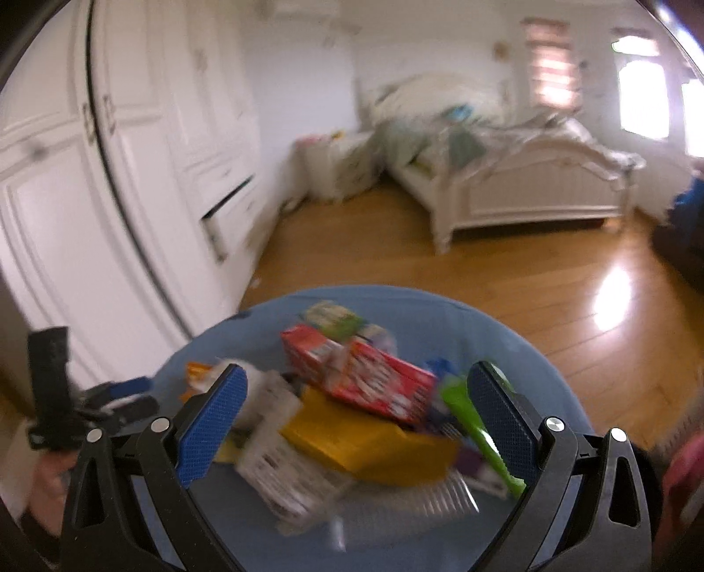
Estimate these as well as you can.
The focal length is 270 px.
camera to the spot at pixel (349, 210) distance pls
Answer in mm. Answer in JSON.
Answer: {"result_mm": 2275}
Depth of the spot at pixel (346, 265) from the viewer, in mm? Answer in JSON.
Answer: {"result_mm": 1572}
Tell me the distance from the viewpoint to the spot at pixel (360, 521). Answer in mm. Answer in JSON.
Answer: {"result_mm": 165}
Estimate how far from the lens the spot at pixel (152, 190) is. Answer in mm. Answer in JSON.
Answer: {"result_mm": 675}
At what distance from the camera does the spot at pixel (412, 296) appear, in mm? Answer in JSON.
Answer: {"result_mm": 363}
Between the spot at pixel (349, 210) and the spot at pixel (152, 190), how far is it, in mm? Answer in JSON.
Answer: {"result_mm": 1763}
